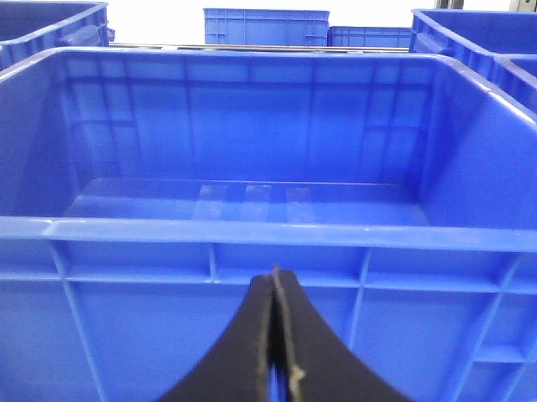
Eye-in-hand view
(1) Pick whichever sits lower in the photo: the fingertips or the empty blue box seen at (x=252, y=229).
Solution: In the photo, the fingertips appear lower than the empty blue box seen at (x=252, y=229).
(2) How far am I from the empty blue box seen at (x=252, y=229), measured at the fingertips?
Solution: Right now, the empty blue box seen at (x=252, y=229) is 6.3 cm from the gripper tips.
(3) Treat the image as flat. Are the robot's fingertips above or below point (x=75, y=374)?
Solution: In the image, the robot's fingertips are above point (x=75, y=374).
